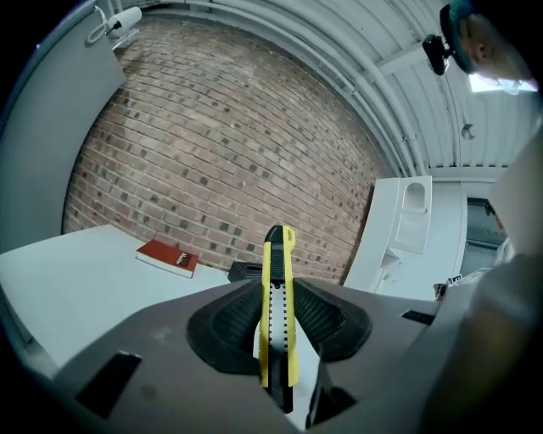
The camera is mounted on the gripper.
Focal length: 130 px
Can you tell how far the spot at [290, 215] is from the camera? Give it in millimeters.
777 millimetres
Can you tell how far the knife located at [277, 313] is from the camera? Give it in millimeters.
88 millimetres
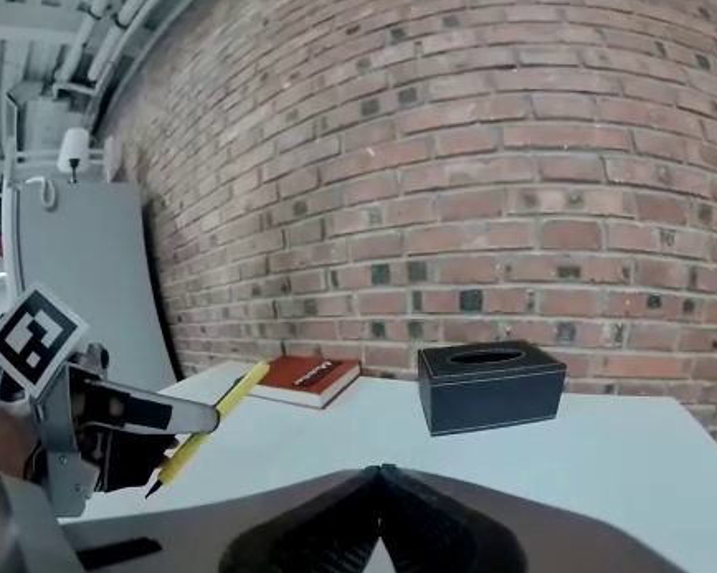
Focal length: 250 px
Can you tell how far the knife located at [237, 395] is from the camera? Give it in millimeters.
205 millimetres
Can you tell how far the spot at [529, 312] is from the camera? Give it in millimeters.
380 millimetres
